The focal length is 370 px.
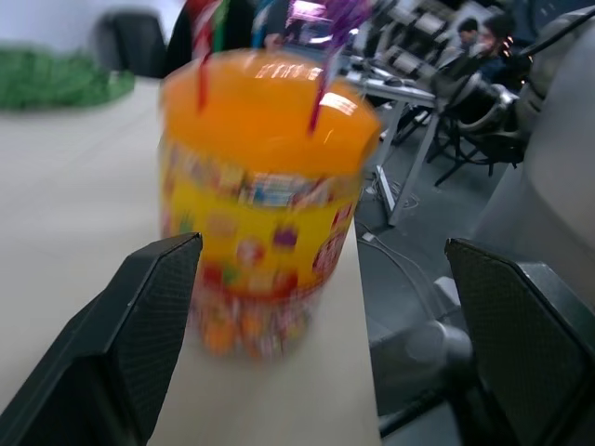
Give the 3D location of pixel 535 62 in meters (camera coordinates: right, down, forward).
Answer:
(0.265, -0.180, 0.401)

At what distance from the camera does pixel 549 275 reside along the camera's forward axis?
0.230 ft

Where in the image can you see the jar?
(260,213)

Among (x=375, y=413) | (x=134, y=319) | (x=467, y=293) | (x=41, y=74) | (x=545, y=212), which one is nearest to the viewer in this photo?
(x=134, y=319)

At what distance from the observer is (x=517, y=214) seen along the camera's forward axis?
1.359 feet

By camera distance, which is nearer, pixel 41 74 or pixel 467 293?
pixel 467 293

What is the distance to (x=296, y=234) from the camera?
0.629ft

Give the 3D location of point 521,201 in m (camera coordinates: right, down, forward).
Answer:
(0.252, -0.026, 0.408)

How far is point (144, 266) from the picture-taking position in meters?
0.071

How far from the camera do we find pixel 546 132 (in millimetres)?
374

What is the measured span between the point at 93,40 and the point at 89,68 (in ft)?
1.117

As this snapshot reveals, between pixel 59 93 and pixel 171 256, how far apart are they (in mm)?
667

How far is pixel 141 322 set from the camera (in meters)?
0.063

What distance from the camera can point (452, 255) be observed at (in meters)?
0.102

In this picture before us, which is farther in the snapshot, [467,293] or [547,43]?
[547,43]

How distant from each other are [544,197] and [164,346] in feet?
1.307

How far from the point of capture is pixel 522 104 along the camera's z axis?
442mm

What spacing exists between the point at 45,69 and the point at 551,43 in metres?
0.736
